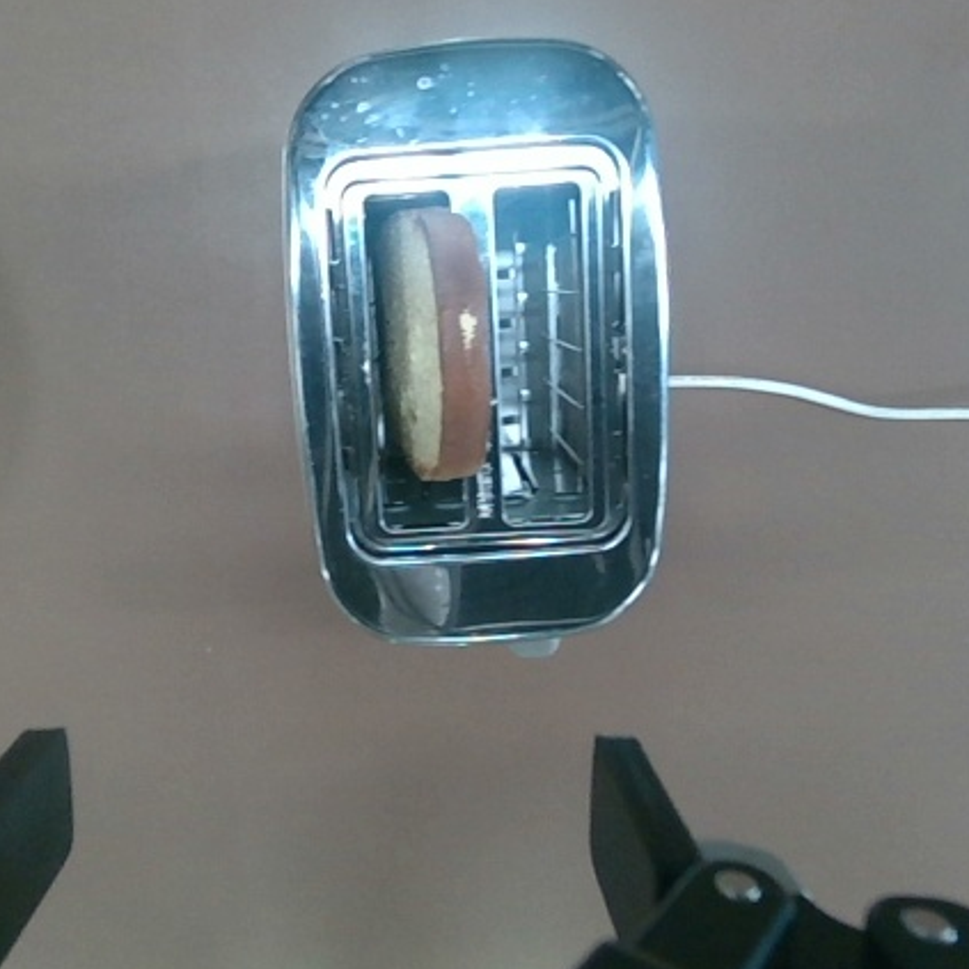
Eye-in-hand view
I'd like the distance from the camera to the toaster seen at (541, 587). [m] 0.376 meters
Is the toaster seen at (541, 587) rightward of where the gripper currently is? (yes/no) yes
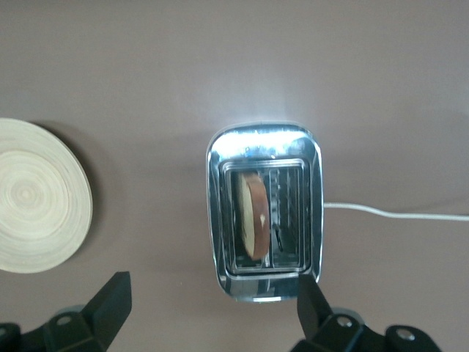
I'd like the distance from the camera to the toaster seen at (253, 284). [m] 0.394 meters
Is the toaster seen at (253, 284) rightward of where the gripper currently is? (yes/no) yes
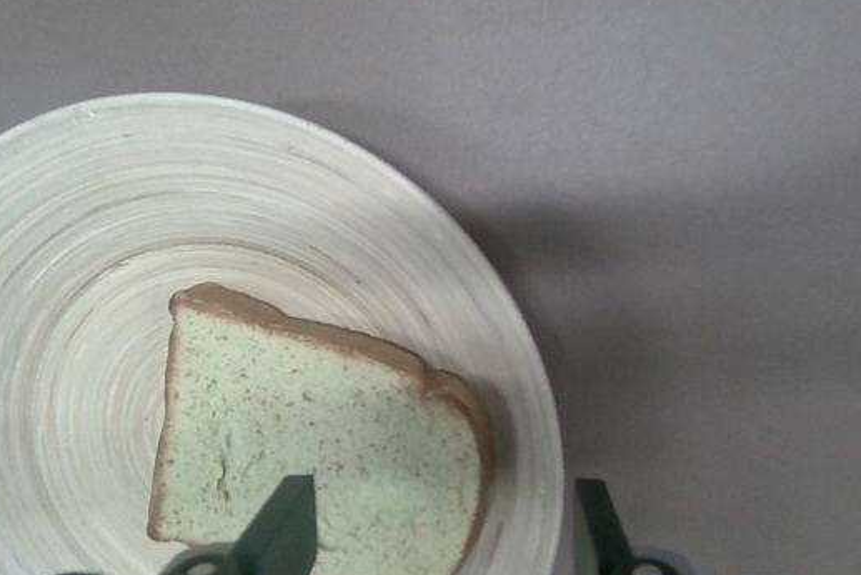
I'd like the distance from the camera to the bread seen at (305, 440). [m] 0.261 meters
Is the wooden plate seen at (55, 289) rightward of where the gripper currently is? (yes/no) no
